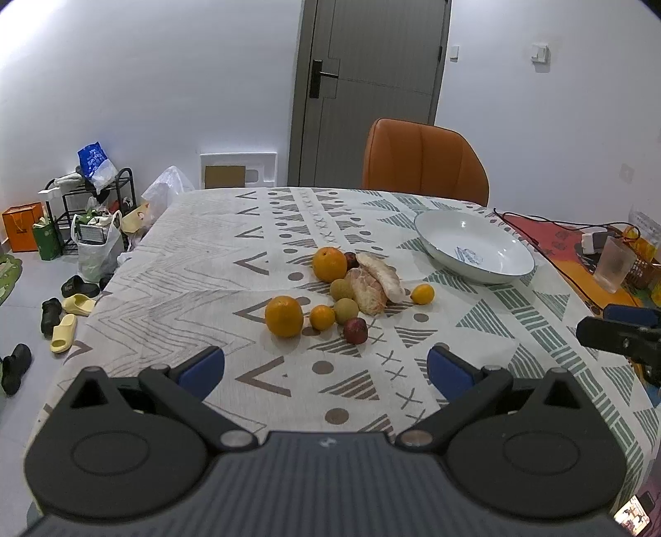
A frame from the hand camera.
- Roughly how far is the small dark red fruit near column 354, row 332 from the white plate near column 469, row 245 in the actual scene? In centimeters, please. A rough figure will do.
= 32
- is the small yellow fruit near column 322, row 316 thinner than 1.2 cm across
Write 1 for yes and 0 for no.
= 0
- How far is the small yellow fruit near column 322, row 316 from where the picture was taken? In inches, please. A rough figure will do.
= 12
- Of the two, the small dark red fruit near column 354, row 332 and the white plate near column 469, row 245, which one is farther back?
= white plate
